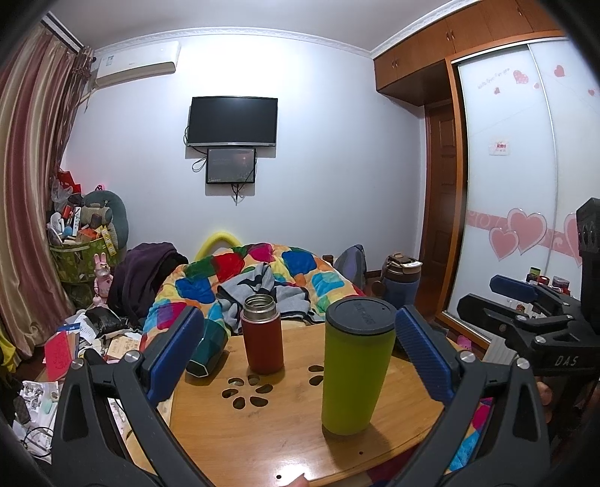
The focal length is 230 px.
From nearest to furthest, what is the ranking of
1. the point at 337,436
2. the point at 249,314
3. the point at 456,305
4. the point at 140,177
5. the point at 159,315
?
the point at 337,436
the point at 249,314
the point at 159,315
the point at 456,305
the point at 140,177

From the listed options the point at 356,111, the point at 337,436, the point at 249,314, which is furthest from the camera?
the point at 356,111

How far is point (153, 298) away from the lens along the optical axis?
78.6 centimetres

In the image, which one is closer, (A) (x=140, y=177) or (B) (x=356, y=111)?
(A) (x=140, y=177)

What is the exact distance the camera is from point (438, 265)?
226.6 centimetres

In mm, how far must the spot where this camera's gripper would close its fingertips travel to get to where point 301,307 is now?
602

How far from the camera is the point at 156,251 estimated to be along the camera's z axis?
924mm

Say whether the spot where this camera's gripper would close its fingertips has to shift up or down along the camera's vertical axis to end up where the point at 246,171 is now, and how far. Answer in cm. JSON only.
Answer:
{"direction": "up", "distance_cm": 62.2}

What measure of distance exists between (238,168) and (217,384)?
1.74m

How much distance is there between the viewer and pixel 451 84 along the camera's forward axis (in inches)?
43.89

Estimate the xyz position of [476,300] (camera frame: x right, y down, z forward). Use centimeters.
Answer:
(11.3, 3.7, 11.3)

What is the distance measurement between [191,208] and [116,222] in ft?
2.27

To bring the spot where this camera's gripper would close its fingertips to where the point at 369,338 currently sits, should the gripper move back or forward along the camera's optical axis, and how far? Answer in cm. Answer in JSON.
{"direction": "forward", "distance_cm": 3.1}

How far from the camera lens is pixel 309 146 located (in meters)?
1.98

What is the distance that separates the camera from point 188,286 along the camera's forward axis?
33.04 inches

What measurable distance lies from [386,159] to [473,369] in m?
2.54

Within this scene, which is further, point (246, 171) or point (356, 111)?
point (356, 111)

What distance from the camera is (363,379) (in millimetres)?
175

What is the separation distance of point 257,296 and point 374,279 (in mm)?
2323

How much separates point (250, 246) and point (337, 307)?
0.94 metres

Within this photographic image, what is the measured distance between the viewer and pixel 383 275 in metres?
0.44

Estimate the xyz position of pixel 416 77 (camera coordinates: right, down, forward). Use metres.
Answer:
(1.079, -1.530, 1.516)

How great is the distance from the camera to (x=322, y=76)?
6.032ft

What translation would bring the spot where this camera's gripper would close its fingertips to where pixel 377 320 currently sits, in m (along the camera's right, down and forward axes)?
(0.064, 0.030, 0.045)

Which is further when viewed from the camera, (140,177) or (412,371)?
(140,177)

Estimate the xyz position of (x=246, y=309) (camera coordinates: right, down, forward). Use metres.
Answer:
(-0.076, 0.096, 0.315)

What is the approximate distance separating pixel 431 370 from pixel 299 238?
2082 mm
